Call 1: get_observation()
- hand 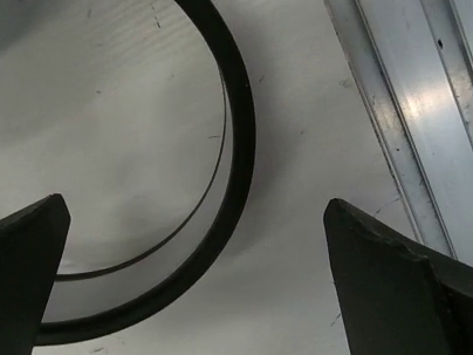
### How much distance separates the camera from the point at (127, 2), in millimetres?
155

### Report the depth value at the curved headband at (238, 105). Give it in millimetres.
137

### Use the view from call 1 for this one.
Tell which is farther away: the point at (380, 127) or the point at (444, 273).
point at (380, 127)

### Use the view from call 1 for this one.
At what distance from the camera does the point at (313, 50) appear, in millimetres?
156

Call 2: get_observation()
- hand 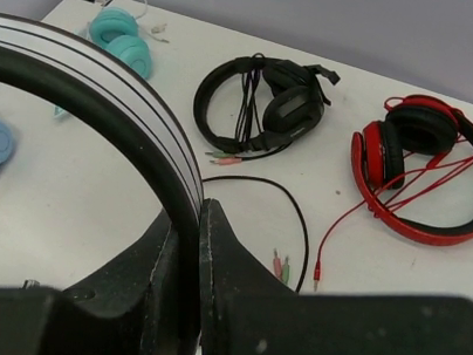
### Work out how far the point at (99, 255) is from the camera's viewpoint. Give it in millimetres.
624

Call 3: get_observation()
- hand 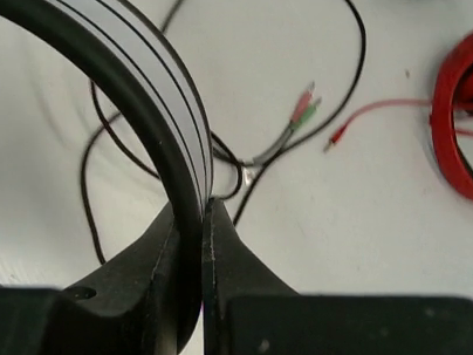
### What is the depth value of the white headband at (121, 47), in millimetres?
107

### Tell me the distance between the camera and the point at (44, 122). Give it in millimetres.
395

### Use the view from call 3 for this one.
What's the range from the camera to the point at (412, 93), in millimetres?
500

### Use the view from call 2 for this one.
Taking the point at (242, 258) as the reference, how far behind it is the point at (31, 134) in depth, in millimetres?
665

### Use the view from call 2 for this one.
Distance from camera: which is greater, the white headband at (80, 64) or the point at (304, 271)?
point at (304, 271)

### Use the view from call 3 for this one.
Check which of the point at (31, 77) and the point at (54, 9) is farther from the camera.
point at (31, 77)

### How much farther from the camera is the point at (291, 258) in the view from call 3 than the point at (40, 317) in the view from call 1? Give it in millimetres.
315

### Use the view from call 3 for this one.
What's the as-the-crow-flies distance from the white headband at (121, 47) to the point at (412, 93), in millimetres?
453

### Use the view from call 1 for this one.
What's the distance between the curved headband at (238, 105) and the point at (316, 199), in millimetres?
57

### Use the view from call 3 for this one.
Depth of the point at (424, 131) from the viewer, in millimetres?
498

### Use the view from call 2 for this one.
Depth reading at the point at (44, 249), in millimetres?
641

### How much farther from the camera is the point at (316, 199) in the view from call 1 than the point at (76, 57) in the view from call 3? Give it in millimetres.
78

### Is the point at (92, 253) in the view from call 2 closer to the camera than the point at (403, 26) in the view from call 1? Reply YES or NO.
NO

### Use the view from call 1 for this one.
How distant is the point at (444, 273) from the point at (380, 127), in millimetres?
86

